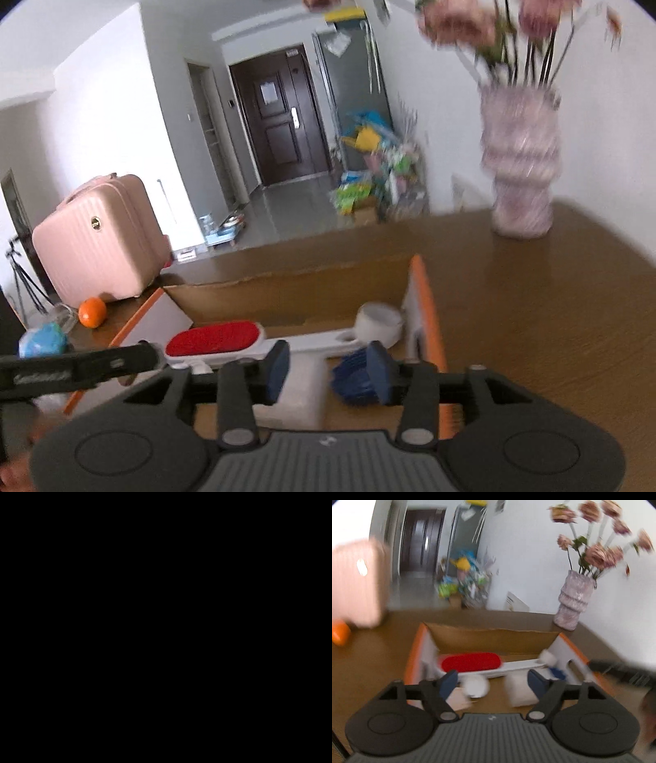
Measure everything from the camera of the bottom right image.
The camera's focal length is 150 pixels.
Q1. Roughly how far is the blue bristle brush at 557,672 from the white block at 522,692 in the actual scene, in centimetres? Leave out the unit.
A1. 12.2

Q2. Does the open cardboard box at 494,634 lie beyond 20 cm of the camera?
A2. Yes

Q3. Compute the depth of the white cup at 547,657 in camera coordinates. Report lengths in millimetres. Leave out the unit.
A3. 328

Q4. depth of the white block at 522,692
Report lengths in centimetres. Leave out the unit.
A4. 22.9

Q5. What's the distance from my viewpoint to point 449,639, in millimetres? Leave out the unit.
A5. 305

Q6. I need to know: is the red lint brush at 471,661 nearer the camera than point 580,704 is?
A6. No

